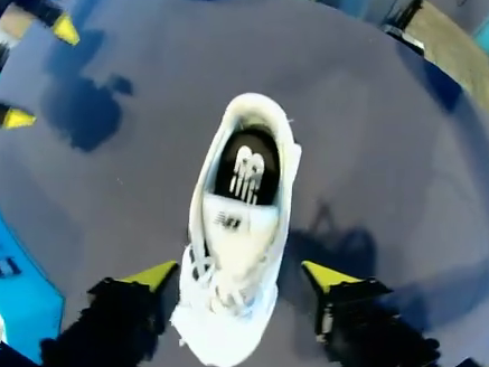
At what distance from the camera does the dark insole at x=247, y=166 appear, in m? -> 0.237
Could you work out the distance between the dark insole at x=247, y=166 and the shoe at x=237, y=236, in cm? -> 8.6
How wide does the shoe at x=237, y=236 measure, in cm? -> 7.7
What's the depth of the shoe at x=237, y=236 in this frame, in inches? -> 6.7
